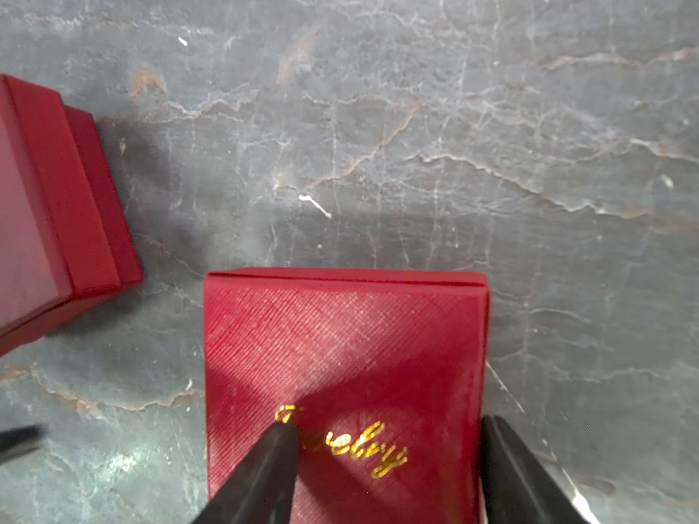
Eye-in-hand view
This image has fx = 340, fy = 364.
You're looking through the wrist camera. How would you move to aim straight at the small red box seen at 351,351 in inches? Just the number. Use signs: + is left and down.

[0.4, -1.0]

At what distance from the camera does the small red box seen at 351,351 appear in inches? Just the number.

3.4

